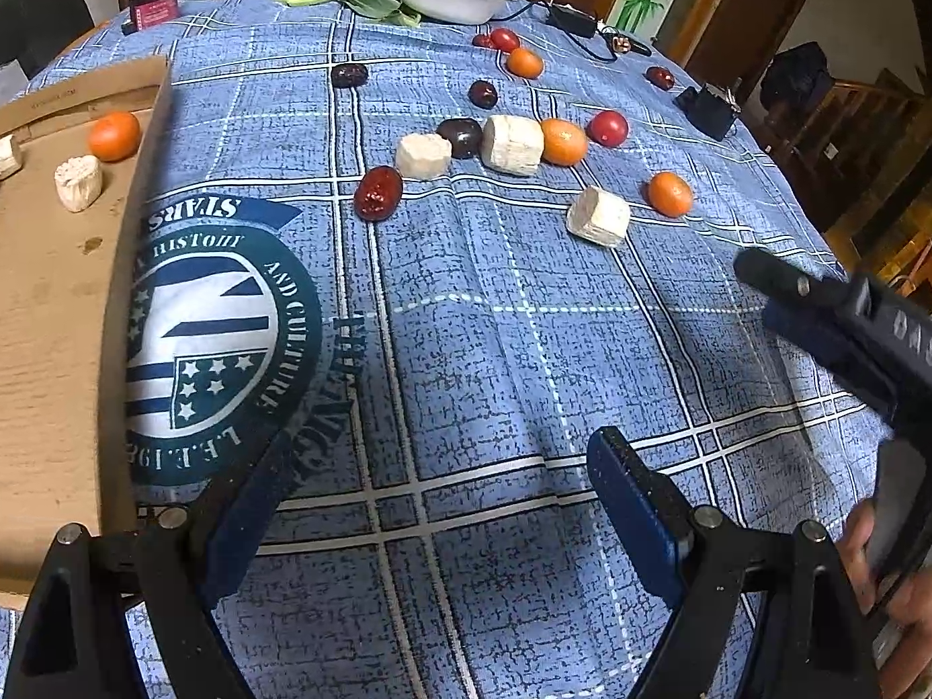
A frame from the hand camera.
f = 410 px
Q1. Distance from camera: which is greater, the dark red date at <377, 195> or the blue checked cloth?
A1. the dark red date

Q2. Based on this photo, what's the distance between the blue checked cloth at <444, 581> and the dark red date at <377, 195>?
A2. 15.9 centimetres

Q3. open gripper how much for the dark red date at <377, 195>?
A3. 2.1 centimetres

